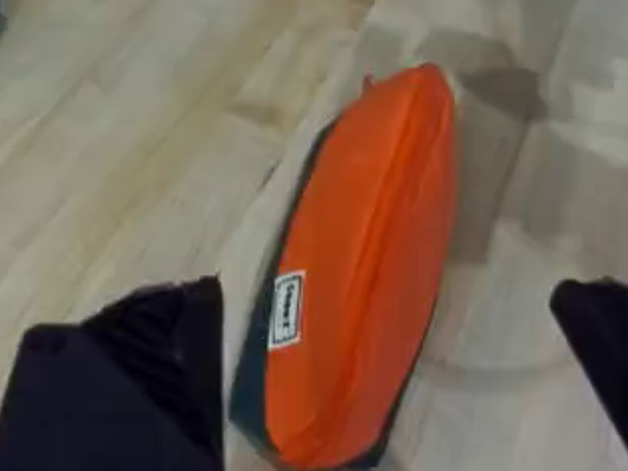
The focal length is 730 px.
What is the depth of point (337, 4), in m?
0.534
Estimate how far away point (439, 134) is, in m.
0.355
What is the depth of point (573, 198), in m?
0.466
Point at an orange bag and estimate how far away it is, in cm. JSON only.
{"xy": [343, 306], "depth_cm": 30.0}
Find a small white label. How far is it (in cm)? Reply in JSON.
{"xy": [286, 302], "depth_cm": 34.0}
